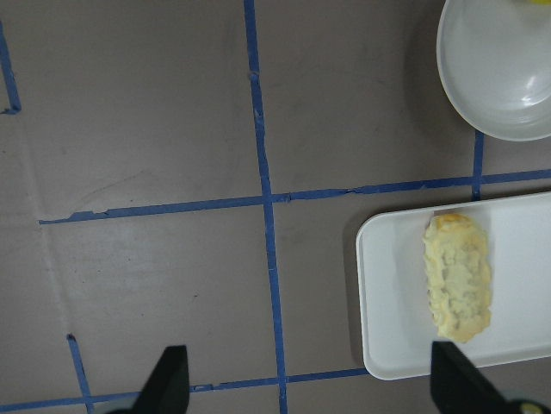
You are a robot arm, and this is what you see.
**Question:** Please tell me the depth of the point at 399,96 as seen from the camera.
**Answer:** Approx. 16.5in

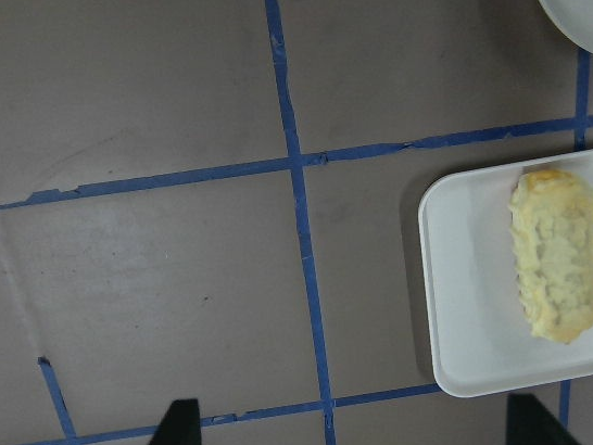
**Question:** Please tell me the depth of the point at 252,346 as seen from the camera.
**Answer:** Approx. 18.1in

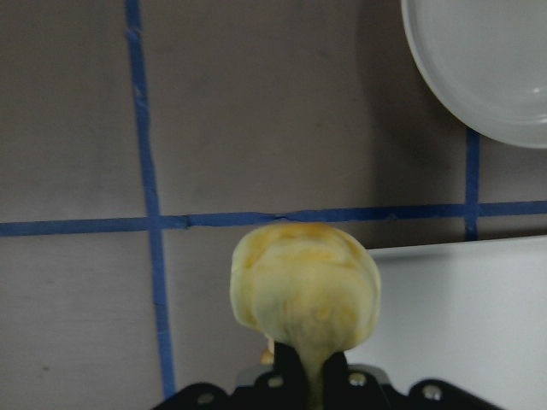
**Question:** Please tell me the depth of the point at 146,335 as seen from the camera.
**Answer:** Approx. 11.8in

